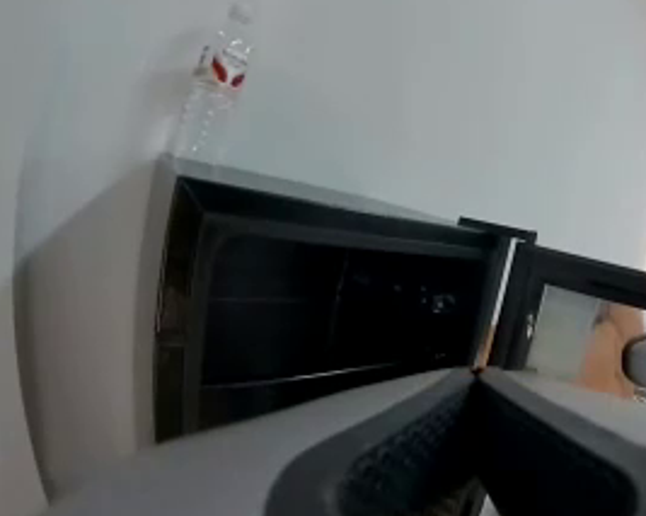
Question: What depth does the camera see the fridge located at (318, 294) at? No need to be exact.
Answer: It's about 69cm away.

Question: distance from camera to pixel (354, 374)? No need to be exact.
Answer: 42cm, roughly.

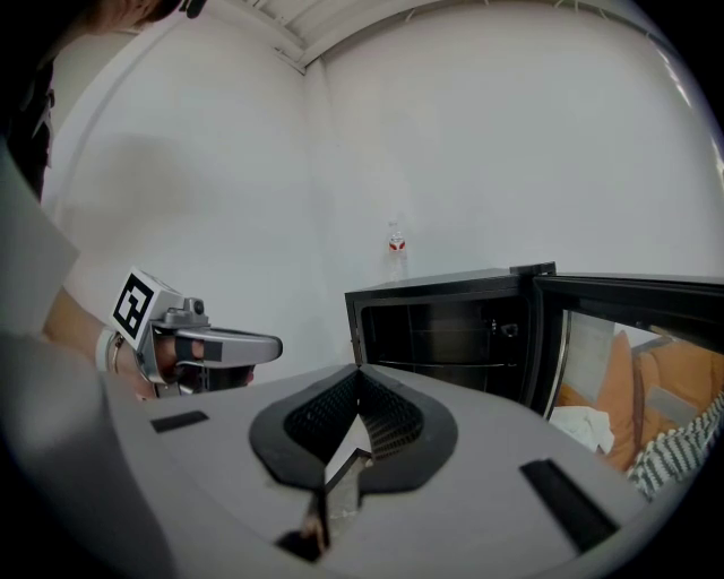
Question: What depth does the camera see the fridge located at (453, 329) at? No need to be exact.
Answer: It's about 55cm away.

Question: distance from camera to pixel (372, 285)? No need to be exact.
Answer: 73cm, roughly.

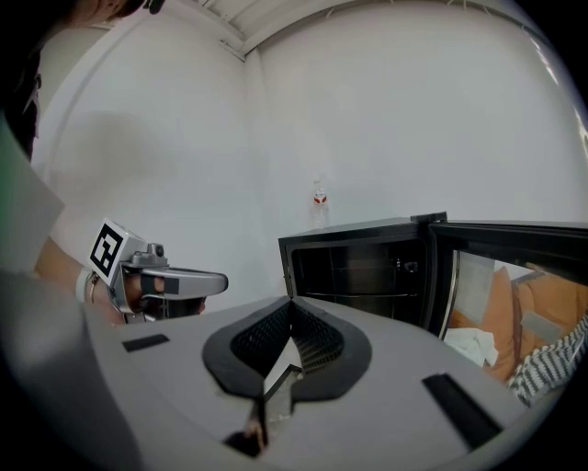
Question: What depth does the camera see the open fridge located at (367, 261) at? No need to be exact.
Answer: It's about 55cm away.

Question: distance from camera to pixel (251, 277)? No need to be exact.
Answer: 68cm, roughly.

